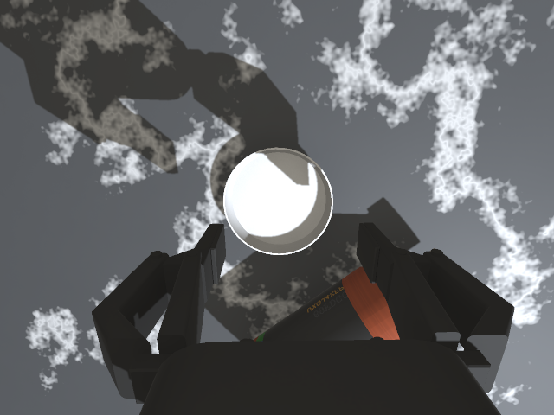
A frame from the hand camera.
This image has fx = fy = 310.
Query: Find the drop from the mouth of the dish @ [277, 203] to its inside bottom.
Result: Around 1.2 cm.
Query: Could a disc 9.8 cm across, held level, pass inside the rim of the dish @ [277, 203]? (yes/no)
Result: No.
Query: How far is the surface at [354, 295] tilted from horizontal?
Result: Around 65°.
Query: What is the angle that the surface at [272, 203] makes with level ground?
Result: Around 0°.
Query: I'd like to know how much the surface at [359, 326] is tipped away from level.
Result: Around 34°.
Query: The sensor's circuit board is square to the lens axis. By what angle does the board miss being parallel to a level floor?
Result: Around 13°.
